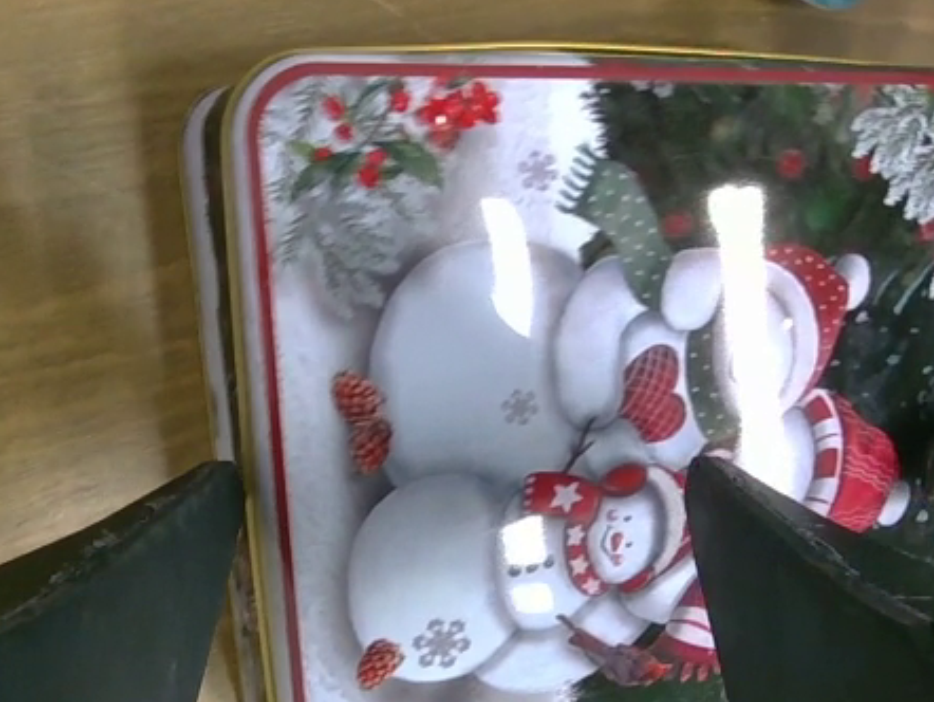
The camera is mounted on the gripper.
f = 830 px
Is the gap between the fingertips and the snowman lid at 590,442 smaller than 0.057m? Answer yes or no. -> Yes
